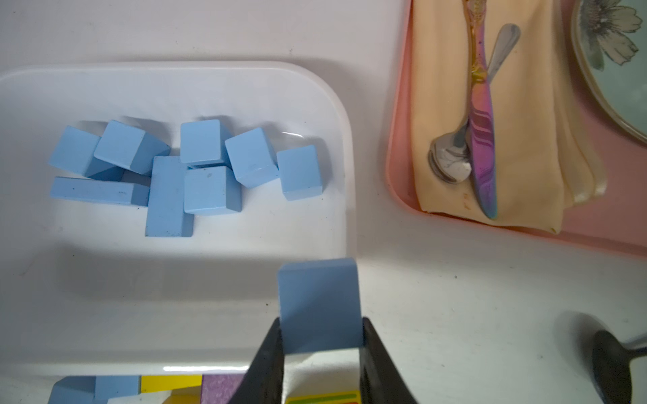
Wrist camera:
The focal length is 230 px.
1. From the blue block at (x=317, y=285) to the white tray at (x=115, y=302): what is the 3D move in camera-relative left/right, up/down and forward/back? Answer in m. Use signs: + is left and up and forward.
0.162, -0.046, 0.094
2. To put the blue block at (x=317, y=285) where the yellow block at (x=153, y=383) is, should it go right or left in the photo?
left
3. Would the blue block at (x=317, y=285) be narrow enough for fingers opened to 0.067 m?
yep
4. In the picture, is the white tray at (x=115, y=302) further left or further right than the blue cube at (x=250, y=150)?
left
5. Suppose the yellow block at (x=153, y=383) doesn't move. Would the blue block at (x=317, y=285) have to travel farther from the camera or closer to the camera to reach it?
farther
6. hey, quick one: if someone slid the blue block at (x=317, y=285) over to the blue cube at (x=250, y=150), would it be getting closer to the camera or farther from it?
farther
